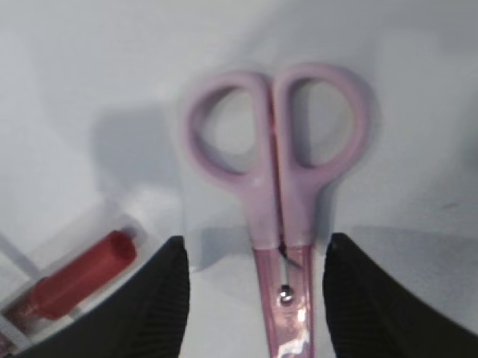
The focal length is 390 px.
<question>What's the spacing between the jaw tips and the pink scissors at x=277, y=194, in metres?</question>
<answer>0.017 metres</answer>
